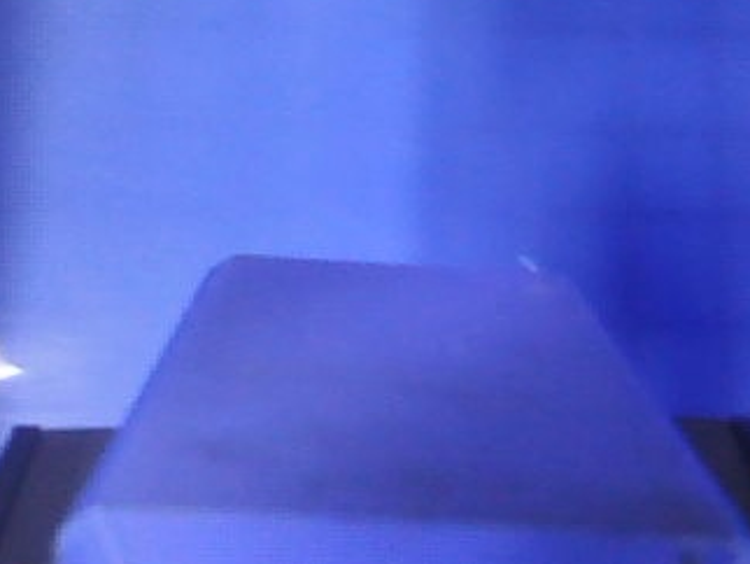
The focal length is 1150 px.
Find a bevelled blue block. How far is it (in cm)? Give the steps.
Position in the image: (392, 534)
Edge pixels: (68, 522), (734, 522)
Size in the image = 734 − 68 = 666 px
Real size ≈ 4.2 cm
Depth = focal length × real size ÷ size in the image = 1150 × 4.2 ÷ 666 = 7.3 cm
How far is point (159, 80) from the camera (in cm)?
36.6
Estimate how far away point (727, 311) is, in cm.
36.5
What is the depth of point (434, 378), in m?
0.094
